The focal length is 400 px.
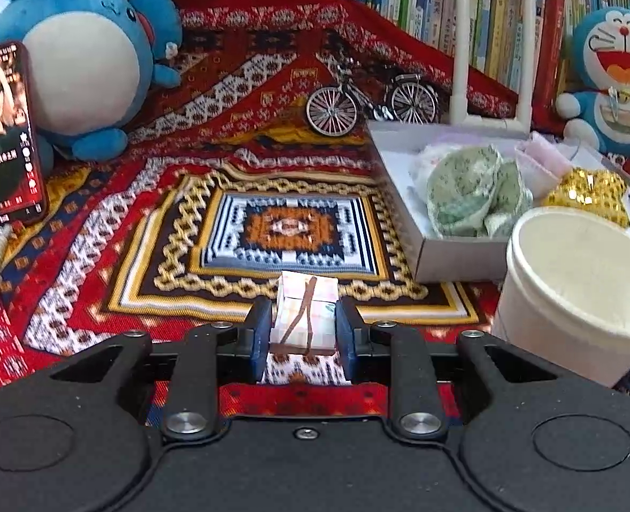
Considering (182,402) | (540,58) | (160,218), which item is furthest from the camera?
(540,58)

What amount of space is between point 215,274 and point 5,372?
0.483 ft

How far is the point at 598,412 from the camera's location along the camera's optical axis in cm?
5.6

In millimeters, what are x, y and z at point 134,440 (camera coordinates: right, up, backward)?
(-28, -30, -55)

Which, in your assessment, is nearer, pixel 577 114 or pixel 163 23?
pixel 163 23

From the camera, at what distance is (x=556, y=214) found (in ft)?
0.48

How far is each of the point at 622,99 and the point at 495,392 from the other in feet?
1.94

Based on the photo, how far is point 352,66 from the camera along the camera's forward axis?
18.34 inches

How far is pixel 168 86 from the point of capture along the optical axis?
1.421ft

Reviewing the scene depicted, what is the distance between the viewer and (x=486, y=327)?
0.732 ft

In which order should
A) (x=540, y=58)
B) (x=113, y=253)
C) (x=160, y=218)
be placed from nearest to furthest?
(x=113, y=253) < (x=160, y=218) < (x=540, y=58)

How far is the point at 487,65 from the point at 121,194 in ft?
1.83

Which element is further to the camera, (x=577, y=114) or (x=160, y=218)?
(x=577, y=114)

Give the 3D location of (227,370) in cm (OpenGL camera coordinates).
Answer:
(-2.2, -3.0, -9.9)

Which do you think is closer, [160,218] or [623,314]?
[623,314]

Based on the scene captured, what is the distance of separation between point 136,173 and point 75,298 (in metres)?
0.18

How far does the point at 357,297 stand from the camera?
0.24 meters

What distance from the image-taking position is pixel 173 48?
39.6 cm

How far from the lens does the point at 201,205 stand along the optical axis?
301 mm

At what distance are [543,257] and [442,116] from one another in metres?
0.40

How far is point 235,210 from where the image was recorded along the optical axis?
30.5 centimetres

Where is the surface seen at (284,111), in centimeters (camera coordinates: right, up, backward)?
(-3.8, 17.8, -46.9)

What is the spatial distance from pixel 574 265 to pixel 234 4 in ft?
1.42
